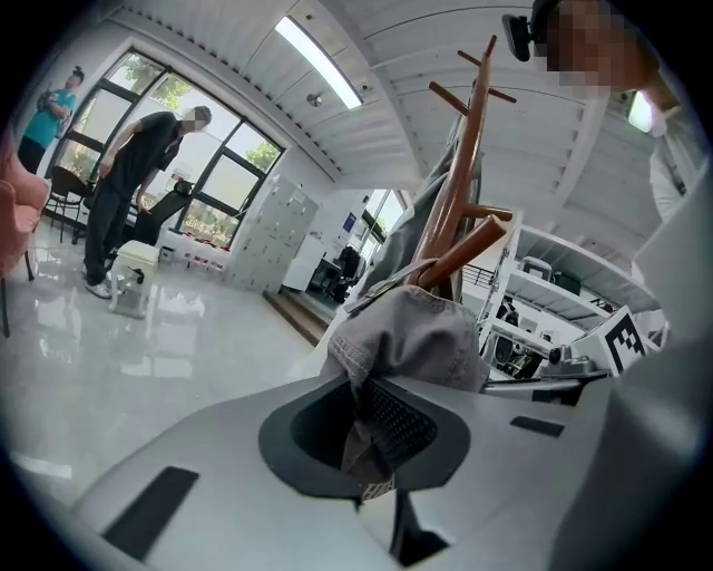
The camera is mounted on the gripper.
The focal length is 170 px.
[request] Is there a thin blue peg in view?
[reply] No
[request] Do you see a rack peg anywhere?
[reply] Yes
